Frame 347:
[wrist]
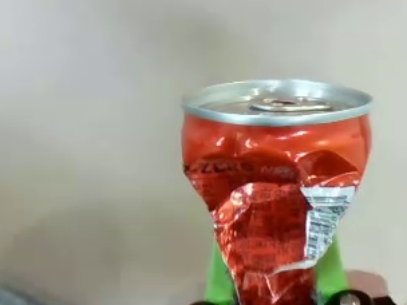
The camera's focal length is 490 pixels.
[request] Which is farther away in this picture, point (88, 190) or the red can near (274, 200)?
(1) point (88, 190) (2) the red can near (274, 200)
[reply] (1) point (88, 190)
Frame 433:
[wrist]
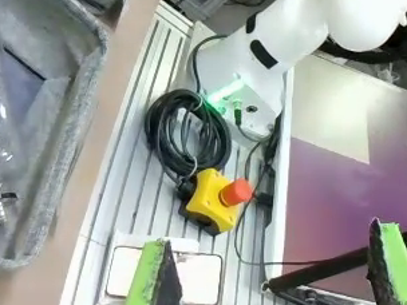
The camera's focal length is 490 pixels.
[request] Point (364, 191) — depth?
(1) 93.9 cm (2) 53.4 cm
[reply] (1) 93.9 cm
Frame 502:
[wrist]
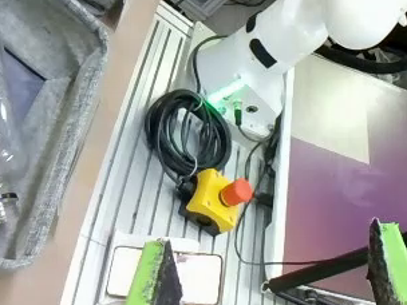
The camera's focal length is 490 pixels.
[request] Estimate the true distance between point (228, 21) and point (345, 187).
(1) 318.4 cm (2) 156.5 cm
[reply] (2) 156.5 cm
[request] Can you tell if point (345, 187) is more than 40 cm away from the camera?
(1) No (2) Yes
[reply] (2) Yes
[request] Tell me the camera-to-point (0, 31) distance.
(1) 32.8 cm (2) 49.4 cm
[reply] (2) 49.4 cm
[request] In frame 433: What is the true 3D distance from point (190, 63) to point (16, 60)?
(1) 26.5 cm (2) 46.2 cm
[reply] (2) 46.2 cm
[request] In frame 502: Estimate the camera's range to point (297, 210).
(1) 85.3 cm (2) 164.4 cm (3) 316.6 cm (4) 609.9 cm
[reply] (1) 85.3 cm
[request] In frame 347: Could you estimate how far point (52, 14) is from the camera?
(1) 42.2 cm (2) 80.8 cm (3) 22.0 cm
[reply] (3) 22.0 cm
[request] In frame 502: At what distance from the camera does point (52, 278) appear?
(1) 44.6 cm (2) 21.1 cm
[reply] (1) 44.6 cm
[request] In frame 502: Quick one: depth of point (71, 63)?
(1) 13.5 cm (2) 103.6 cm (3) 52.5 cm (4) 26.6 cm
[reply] (3) 52.5 cm
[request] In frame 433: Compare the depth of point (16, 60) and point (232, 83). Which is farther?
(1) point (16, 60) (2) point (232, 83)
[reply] (2) point (232, 83)
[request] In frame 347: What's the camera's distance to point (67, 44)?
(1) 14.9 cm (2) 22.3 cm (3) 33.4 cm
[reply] (2) 22.3 cm
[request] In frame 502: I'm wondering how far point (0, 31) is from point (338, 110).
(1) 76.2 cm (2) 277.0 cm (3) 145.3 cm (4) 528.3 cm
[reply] (1) 76.2 cm
